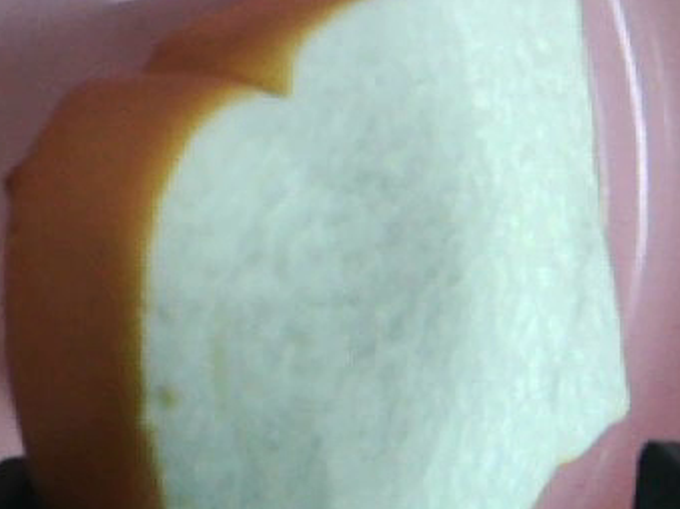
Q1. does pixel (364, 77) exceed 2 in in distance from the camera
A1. yes

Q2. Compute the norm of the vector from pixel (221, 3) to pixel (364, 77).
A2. 2.1 in

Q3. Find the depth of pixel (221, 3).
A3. 6.4 in

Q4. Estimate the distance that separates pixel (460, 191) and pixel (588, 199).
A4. 1.6 in

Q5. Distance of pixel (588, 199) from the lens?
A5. 6.7 in

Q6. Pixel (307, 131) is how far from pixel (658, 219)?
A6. 5.4 in

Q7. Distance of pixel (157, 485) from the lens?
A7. 3.7 in

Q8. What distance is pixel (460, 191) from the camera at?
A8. 5.4 in

